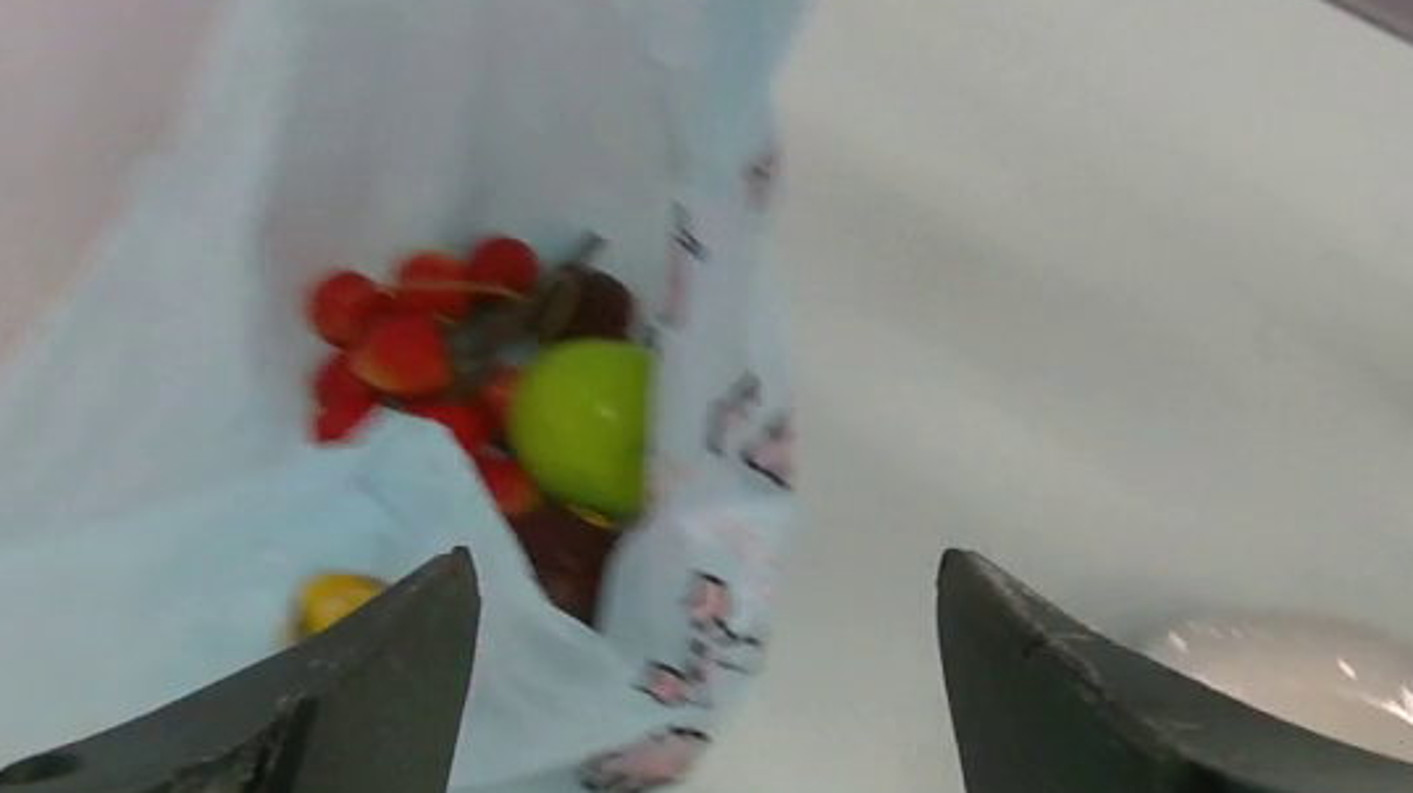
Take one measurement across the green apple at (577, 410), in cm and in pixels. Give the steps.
Actual size ≈ 7.2 cm
Endpoints: (574, 506), (581, 338)
Size in the image = √((581 − 574)² + (506 − 338)²) = 168 px
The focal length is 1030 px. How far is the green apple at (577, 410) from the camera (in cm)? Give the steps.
Depth = focal length × actual size ÷ size in the image = 1030 × 7.2 ÷ 168 = 44.1 cm
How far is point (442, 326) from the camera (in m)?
0.469
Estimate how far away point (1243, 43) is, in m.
0.608
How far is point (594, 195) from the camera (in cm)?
57.8
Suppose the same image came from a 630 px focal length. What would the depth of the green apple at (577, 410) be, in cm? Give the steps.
Depth = focal length × actual size ÷ size in the image = 630 × 7.2 ÷ 168 = 27.0 cm
